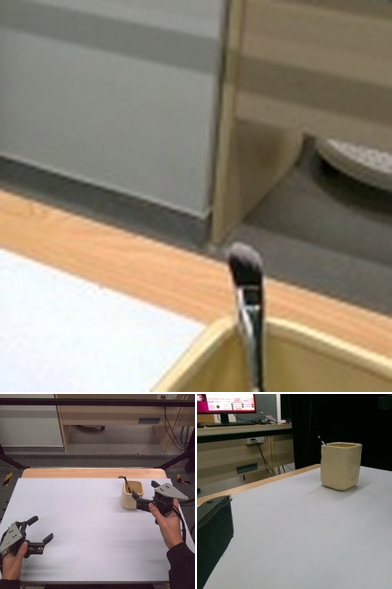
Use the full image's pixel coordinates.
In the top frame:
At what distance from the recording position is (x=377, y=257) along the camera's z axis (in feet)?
5.502

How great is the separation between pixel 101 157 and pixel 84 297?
130.6 cm

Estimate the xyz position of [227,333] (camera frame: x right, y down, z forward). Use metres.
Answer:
(0.010, 0.045, 0.233)

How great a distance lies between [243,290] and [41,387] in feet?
0.550

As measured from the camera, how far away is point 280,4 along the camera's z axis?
4.607 feet

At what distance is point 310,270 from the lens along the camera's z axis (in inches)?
63.29

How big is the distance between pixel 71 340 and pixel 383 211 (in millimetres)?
1588

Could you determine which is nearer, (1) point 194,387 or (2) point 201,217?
(1) point 194,387

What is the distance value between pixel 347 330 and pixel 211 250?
1218 millimetres

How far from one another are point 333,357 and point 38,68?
156.3 centimetres

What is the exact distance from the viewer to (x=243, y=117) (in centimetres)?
156.5

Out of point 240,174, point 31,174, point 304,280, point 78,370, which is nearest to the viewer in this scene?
point 78,370

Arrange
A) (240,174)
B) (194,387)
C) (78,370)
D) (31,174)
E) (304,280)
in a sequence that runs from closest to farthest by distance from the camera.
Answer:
1. (194,387)
2. (78,370)
3. (304,280)
4. (240,174)
5. (31,174)

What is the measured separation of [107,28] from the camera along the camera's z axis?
5.172 ft

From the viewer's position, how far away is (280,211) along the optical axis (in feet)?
6.025

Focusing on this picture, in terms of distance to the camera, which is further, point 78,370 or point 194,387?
point 78,370

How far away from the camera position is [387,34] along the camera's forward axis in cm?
133.6

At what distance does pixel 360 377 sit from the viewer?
22.9cm

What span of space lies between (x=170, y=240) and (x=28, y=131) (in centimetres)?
45.5

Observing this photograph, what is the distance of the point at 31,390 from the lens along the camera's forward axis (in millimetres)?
355

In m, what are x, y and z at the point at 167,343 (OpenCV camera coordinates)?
(-0.016, 0.082, 0.395)

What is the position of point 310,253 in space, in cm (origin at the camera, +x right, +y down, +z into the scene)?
(26.2, 13.5, 166.4)
